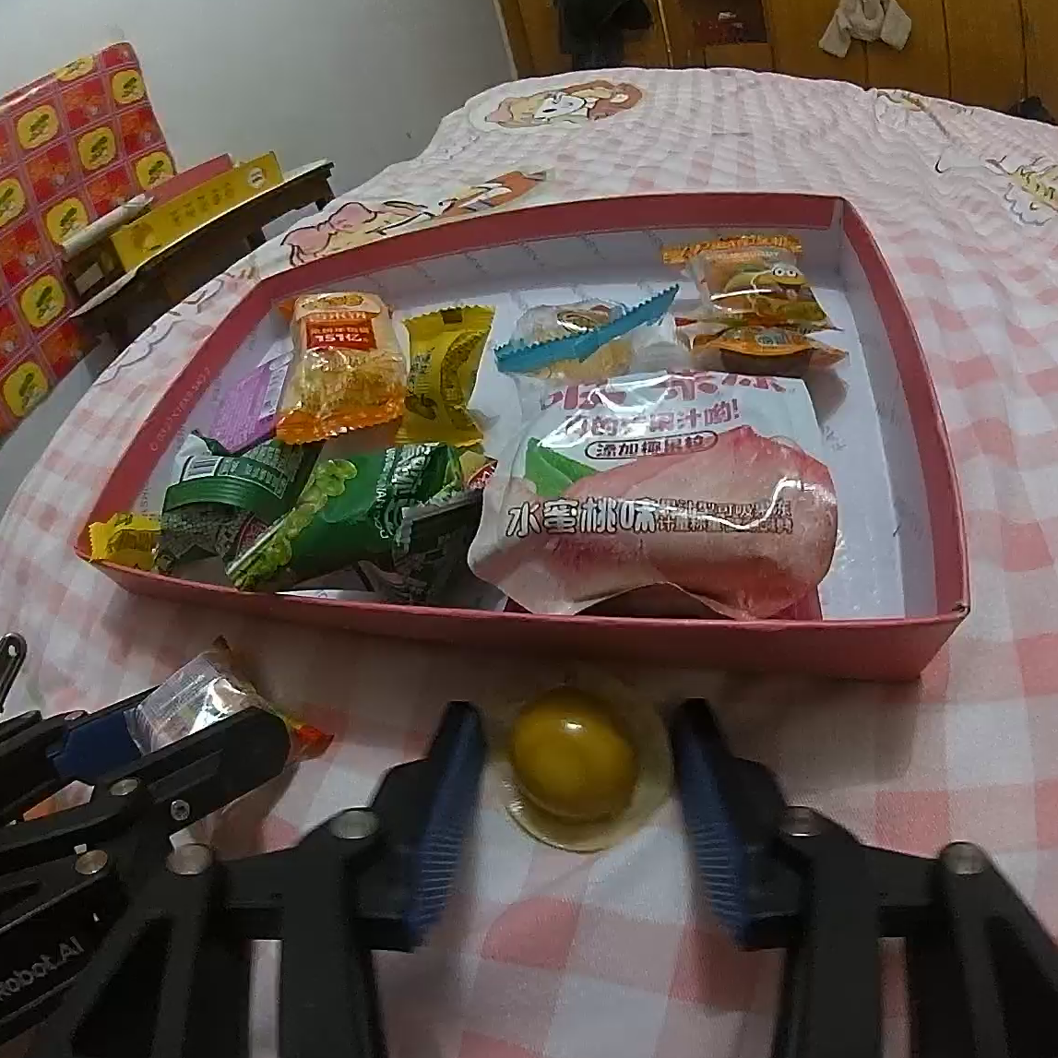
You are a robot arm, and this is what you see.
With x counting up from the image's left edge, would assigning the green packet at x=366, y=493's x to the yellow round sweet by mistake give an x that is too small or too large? too small
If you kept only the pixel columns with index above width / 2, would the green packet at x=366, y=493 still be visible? no
